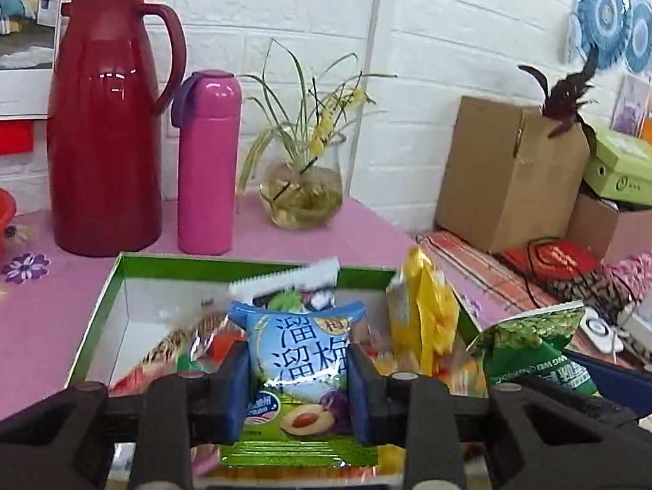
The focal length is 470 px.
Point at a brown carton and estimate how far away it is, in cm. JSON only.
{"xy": [507, 177], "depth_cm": 72.0}
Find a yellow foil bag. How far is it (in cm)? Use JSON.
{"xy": [422, 311], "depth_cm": 31.5}
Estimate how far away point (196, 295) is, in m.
0.388
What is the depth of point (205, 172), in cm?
47.9
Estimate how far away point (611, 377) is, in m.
0.172
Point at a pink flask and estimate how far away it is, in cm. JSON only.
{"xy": [207, 164], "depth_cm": 47.5}
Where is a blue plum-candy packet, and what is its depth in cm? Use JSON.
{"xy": [302, 374], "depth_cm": 13.2}
